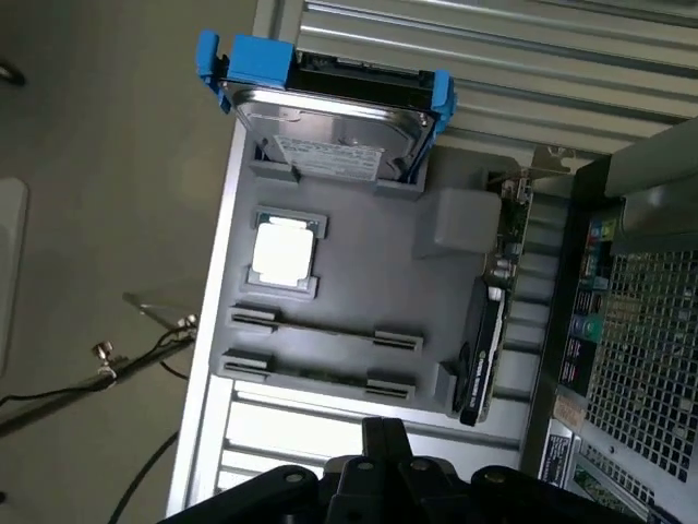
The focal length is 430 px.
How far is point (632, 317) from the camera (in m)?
0.256
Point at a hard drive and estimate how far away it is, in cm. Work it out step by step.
Position in the image: (331, 117)
Edges: (217, 94), (437, 135)
Span in pixels = √((437 - 217)² + (135 - 94)²) = 224 px
Real span ≈ 10.8 cm
Depth = focal length × real span / span in pixels = 430 × 10.8 / 224 = 20.7 cm
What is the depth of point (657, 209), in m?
0.254
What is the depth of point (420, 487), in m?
0.094
